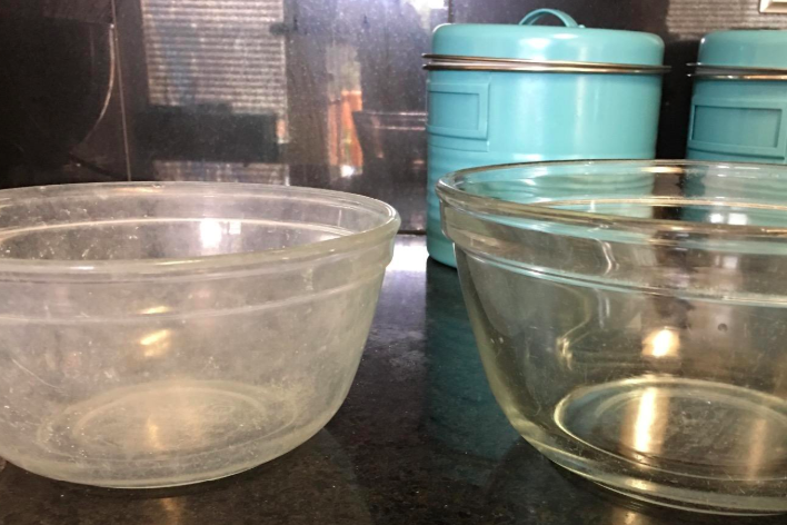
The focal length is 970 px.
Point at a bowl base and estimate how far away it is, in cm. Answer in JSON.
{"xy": [700, 445], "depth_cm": 40.3}
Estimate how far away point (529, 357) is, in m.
0.414
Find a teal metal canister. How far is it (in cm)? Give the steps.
Location: (536, 98)
Edges: (429, 127), (663, 67)
Apparent span = sqrt((663 - 429)**2 + (127 - 67)**2) = 242 px
Actual span ~ 15.3 cm
Distance from the camera = focal length * actual span / apparent span = 970 * 15.3 / 242 = 61.3 cm
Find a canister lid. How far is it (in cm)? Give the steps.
Location: (546, 43)
Edges: (432, 39), (661, 48)
Apparent span = sqrt((661 - 432)**2 + (48 - 39)**2) = 229 px
Actual span ~ 14.3 cm
Distance from the camera = focal length * actual span / apparent span = 970 * 14.3 / 229 = 60.6 cm
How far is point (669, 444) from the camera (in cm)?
40.3
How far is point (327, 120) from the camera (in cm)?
75.4
